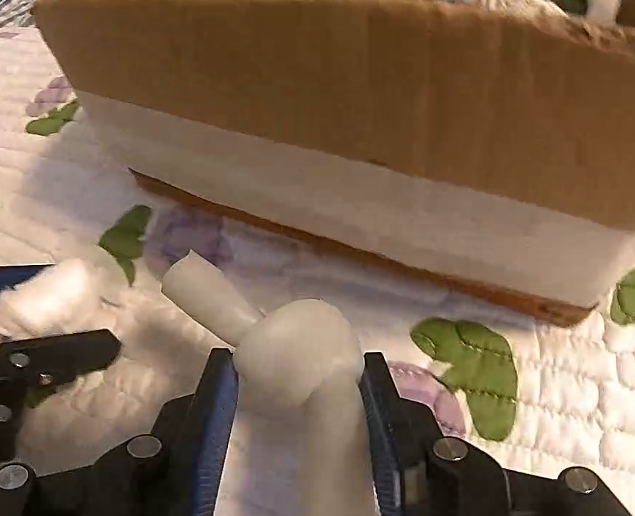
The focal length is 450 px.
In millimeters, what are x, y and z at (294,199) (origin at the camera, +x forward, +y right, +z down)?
(140, -7, -18)

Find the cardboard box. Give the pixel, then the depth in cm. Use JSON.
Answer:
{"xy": [369, 86], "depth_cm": 9.0}

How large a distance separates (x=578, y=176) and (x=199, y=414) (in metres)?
0.095

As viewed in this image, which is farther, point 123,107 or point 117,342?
point 117,342

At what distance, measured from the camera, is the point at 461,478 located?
68 millimetres

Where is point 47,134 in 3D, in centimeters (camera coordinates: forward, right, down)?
(24.3, -17.4, -7.9)

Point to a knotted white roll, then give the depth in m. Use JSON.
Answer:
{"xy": [308, 348], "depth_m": 0.111}

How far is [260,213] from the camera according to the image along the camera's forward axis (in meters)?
0.160

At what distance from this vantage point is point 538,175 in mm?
90

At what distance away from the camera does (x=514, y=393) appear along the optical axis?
134 mm

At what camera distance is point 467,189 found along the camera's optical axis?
103mm

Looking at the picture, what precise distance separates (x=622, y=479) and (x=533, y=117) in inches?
4.82

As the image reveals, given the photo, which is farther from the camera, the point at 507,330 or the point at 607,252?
the point at 507,330

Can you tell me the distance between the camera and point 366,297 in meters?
0.161

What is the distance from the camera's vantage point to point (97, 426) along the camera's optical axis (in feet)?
0.479

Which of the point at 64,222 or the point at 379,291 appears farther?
the point at 64,222

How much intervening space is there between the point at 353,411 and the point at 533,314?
0.079 m

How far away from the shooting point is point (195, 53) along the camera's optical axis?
0.336ft

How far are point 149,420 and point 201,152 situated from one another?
0.096m
